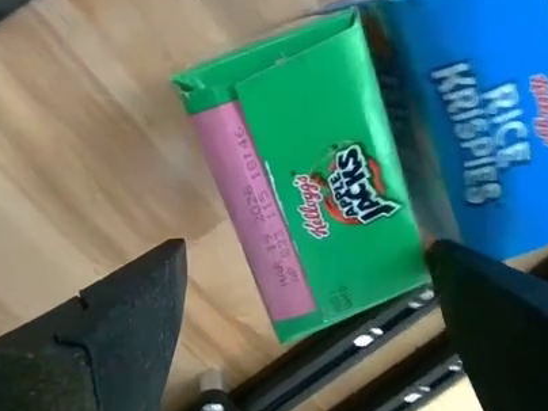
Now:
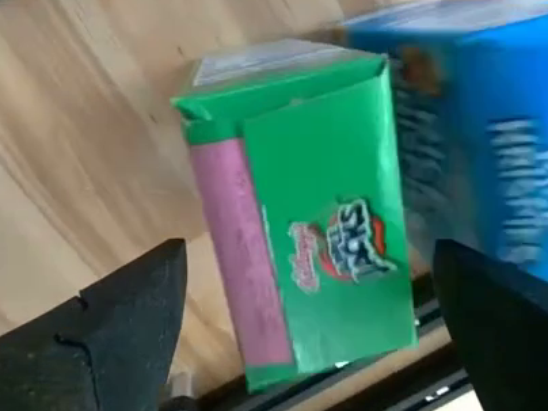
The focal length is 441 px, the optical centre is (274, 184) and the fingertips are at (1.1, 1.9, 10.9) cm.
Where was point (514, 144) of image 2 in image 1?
[458, 88]
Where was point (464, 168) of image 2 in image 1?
[421, 119]
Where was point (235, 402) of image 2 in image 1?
[269, 386]
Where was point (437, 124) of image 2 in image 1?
[397, 84]
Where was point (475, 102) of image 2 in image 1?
[417, 53]
